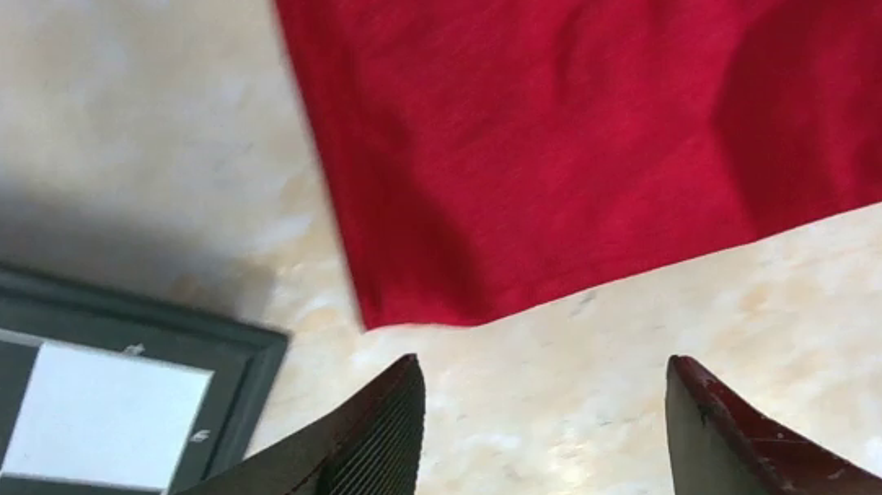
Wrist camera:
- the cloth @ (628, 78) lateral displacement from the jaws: 2.4 centimeters right.
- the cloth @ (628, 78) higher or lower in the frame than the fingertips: Higher.
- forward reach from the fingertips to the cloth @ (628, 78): 9.9 centimeters.
